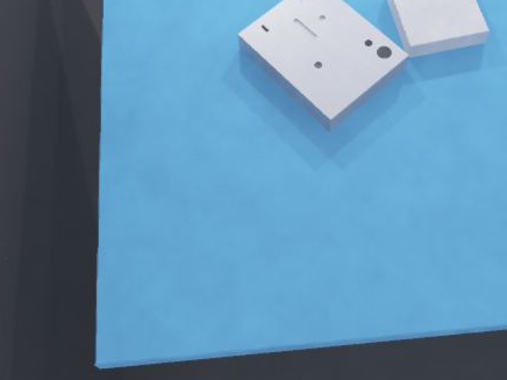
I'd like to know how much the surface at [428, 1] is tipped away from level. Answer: 0°
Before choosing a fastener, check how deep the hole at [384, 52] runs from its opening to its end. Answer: 0.021 m
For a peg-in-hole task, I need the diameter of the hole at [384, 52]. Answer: 0.023 m
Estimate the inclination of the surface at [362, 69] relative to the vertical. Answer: 90°
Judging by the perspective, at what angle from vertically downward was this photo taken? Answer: 23°
